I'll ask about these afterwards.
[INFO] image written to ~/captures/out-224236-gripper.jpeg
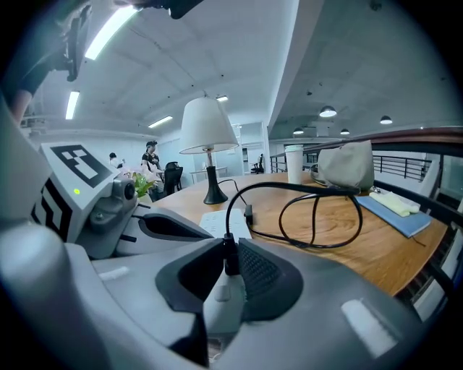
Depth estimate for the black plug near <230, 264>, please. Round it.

approximately 0.1 meters

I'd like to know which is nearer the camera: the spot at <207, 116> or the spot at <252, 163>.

the spot at <207, 116>

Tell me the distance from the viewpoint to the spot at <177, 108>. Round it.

approximately 3.5 meters

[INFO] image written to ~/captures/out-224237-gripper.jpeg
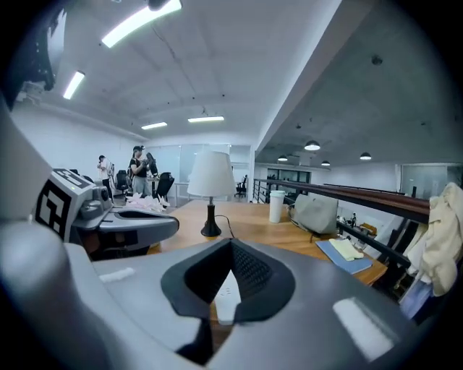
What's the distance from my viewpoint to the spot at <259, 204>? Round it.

approximately 1.1 meters

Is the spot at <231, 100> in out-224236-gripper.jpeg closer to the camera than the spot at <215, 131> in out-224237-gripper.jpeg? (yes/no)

yes

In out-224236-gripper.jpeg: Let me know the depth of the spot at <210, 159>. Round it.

approximately 0.4 meters

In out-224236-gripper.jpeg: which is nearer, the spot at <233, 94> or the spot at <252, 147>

the spot at <233, 94>

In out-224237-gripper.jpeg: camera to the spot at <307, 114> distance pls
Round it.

approximately 2.6 meters

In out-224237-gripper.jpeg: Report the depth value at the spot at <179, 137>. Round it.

approximately 4.2 meters

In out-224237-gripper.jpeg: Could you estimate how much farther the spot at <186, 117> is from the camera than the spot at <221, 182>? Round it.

approximately 3.5 meters

